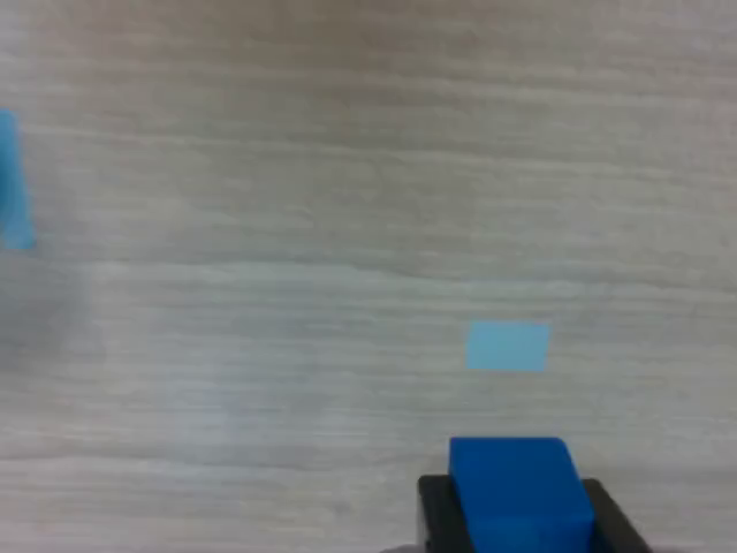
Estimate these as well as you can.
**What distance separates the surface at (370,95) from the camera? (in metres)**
about 0.203 m

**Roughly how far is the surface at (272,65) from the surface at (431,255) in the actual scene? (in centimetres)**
about 7.6 cm

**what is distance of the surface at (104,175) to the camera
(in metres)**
about 0.212 m

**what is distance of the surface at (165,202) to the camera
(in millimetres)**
about 217 mm

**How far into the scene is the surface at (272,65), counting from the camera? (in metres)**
about 0.198 m

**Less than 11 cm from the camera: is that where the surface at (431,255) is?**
no

